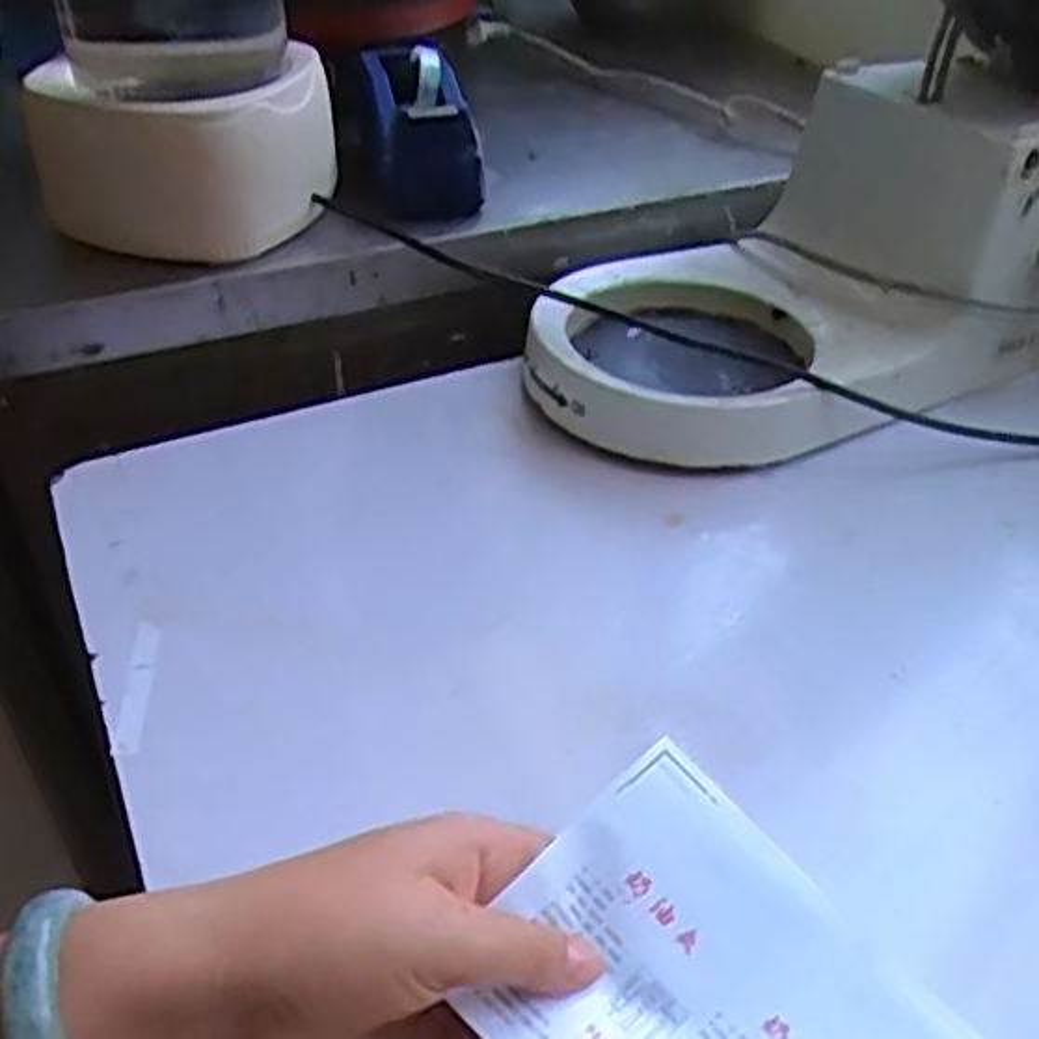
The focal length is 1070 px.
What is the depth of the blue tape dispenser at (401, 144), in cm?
71.6
